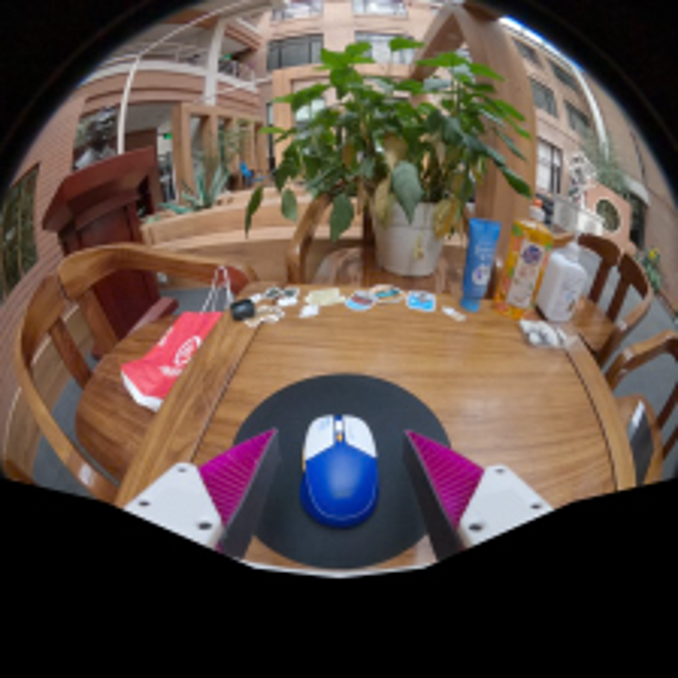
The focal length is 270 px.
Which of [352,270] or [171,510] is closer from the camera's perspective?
[171,510]

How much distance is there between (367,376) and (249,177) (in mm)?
6494

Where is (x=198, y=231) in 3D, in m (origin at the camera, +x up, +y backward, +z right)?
(0.895, -1.864, -1.184)

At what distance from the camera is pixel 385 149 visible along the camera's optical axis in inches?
23.44

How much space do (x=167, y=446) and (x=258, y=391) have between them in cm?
12.8

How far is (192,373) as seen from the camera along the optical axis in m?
0.31

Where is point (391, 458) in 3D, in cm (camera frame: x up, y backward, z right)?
(-11.2, -22.5, 4.9)

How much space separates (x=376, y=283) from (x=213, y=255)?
1209mm

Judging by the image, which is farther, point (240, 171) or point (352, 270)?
point (240, 171)

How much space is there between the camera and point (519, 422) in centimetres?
24.2

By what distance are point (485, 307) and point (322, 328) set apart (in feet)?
0.98

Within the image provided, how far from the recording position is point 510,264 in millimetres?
366

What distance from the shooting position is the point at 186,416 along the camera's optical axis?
0.26 m

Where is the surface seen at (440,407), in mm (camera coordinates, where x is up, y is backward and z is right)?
(-76, -271, 112)

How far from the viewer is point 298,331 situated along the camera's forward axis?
38.3 cm

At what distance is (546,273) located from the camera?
379mm

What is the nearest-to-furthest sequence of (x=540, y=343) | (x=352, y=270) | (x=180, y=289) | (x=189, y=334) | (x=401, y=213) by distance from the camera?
(x=540, y=343) → (x=189, y=334) → (x=401, y=213) → (x=352, y=270) → (x=180, y=289)

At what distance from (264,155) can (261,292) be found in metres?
6.80

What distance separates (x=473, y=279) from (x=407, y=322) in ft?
0.45

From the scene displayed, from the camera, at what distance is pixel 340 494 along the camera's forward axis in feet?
0.56

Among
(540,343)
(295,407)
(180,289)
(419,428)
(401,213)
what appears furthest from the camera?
(180,289)

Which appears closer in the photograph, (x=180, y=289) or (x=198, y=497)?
(x=198, y=497)

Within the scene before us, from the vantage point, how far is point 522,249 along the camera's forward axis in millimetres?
332
